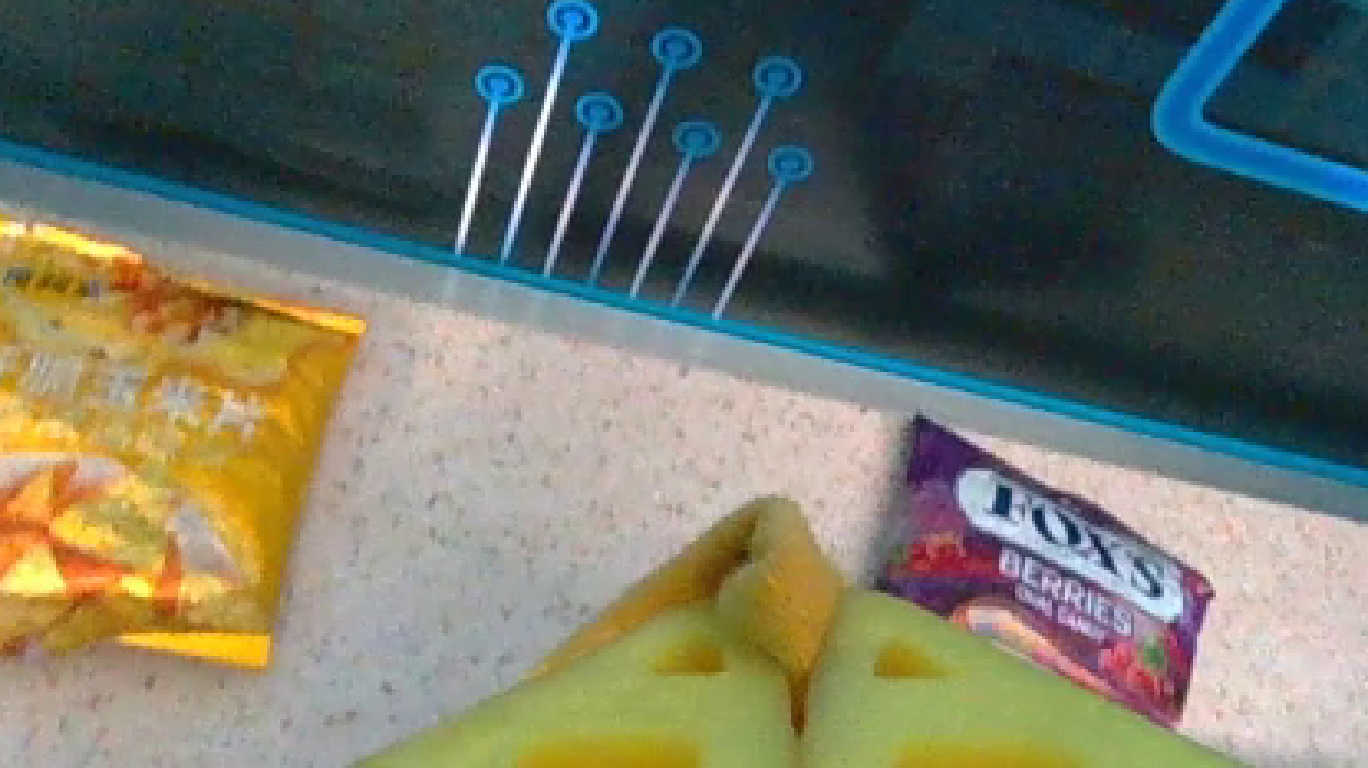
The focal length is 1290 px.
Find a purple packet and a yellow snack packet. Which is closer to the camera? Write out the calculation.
Purple packet: pixel (1043, 581), depth ≈ 46.4 cm
Yellow snack packet: pixel (70, 459), depth ≈ 37.8 cm
Comparison: 37.8 < 46.4
Closer to the camera: yellow snack packet
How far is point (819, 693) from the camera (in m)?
0.074
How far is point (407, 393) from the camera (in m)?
0.464
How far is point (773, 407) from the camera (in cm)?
51.4
